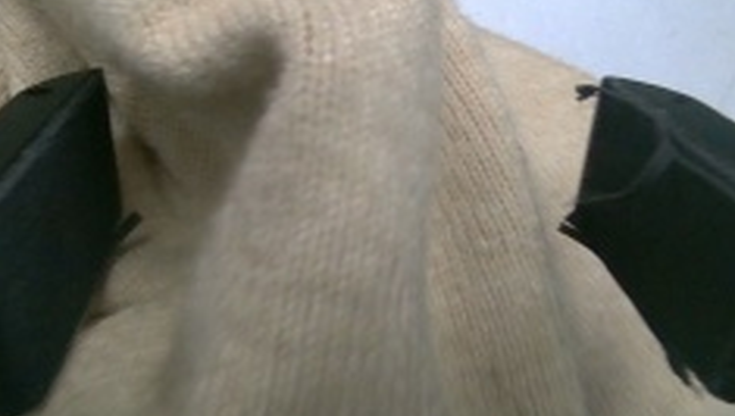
Give me the depth of point [511, 10].
a) 505 mm
b) 258 mm

b) 258 mm

Give me the difference in range between point [623, 23] and point [530, 345], the first being farther.
a) 463 mm
b) 195 mm
c) 301 mm

b) 195 mm

What distance is point [42, 348] from the camera at?
a) 76 mm
b) 53 mm

a) 76 mm

